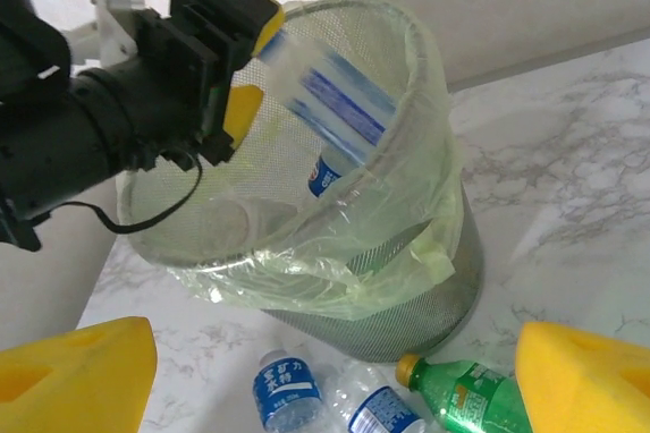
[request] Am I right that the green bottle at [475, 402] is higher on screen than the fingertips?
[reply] no
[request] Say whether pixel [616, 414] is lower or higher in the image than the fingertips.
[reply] lower
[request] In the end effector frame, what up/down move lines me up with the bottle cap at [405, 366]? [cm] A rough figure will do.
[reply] 26 down
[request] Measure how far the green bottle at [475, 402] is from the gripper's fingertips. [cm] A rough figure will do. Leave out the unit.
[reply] 32
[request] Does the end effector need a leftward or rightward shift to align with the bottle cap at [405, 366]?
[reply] right
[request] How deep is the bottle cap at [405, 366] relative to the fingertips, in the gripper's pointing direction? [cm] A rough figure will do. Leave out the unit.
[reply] 23
